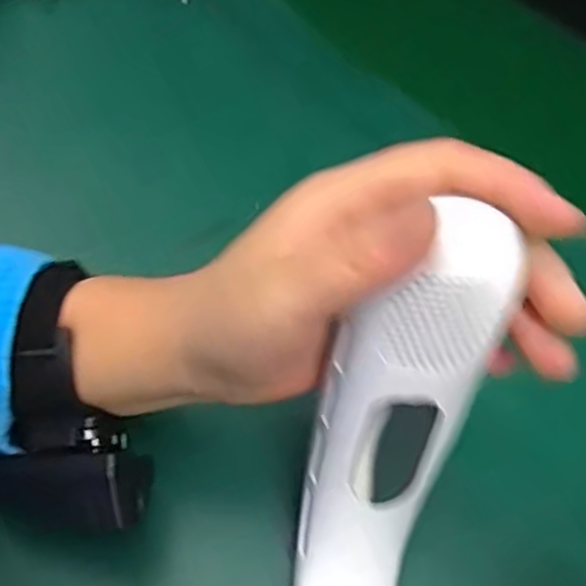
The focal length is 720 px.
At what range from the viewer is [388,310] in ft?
0.76

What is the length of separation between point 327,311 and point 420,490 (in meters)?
0.10

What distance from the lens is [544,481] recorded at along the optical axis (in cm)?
36.6

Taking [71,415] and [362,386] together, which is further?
[71,415]

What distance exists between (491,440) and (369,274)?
0.653 feet

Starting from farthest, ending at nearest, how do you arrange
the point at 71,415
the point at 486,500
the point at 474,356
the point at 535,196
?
the point at 486,500 > the point at 71,415 > the point at 474,356 > the point at 535,196

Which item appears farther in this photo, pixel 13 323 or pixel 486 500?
pixel 486 500

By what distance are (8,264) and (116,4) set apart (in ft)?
1.05

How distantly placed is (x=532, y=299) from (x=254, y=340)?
8.7cm

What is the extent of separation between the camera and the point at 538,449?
1.226ft

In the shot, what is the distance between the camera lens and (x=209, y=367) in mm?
251

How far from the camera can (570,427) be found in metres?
0.38

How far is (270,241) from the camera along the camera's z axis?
0.775 ft

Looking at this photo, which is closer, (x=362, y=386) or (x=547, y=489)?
(x=362, y=386)

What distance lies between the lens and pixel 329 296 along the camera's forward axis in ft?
0.70

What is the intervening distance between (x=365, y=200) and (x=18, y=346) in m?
0.14

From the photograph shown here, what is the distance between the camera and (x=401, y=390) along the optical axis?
0.825 ft

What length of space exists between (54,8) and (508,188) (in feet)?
1.37

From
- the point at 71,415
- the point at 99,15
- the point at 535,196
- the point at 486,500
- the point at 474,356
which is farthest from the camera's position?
the point at 99,15

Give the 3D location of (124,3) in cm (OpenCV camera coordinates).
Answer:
(-12.7, -21.9, 52.5)

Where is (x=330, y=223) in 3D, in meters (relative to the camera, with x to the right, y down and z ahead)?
(0.011, -0.022, 0.225)

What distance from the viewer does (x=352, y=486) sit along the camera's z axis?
0.29 meters

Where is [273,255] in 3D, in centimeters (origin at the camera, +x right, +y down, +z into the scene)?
(-0.7, -1.2, 23.1)
